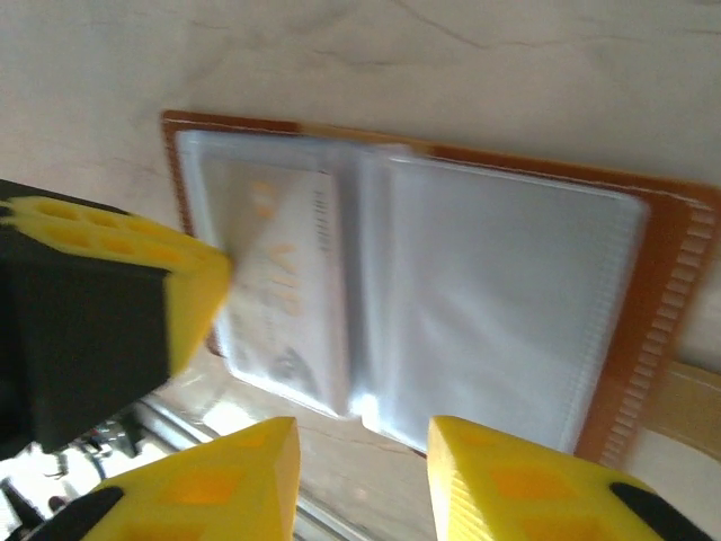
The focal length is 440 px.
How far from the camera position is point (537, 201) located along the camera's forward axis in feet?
0.33

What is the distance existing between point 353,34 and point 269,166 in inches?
1.63

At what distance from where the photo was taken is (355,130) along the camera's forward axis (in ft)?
0.39

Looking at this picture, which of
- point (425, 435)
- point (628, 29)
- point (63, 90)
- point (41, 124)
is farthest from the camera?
point (41, 124)

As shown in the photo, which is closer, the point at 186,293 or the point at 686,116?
the point at 686,116

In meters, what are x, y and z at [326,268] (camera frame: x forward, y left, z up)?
(0.128, 0.008, 0.001)

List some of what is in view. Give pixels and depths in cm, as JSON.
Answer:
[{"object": "VIP credit card", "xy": [287, 271], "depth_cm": 13.9}]

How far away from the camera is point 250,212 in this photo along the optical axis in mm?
138

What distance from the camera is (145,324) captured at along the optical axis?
0.379ft

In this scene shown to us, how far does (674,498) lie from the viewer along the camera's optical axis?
116mm

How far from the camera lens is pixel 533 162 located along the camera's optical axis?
0.10m

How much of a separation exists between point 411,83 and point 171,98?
0.298 feet

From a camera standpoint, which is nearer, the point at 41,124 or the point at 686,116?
the point at 686,116

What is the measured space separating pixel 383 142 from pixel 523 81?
3.7 centimetres

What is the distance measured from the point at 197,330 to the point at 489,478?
0.09m

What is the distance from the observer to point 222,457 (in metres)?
0.07

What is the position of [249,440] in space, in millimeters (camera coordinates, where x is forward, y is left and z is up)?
(79, 19, -30)

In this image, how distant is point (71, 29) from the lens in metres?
0.16
